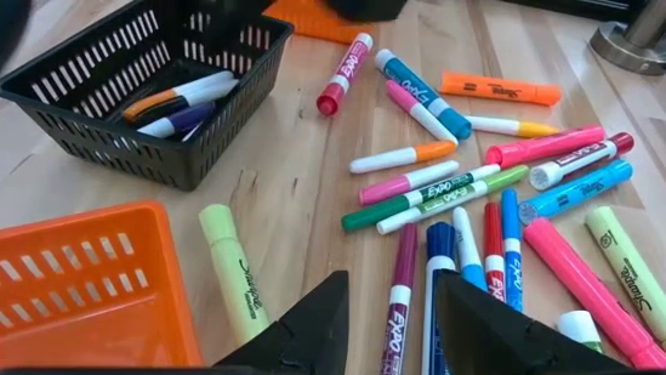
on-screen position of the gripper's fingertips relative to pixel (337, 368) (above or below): above
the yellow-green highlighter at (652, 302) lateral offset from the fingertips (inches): right 6.5
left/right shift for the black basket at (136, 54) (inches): left 6.9
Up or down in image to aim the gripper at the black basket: up
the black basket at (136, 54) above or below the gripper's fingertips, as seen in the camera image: above
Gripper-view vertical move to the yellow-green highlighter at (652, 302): down
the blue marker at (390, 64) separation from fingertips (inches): 11.6
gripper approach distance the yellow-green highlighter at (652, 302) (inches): 4.2
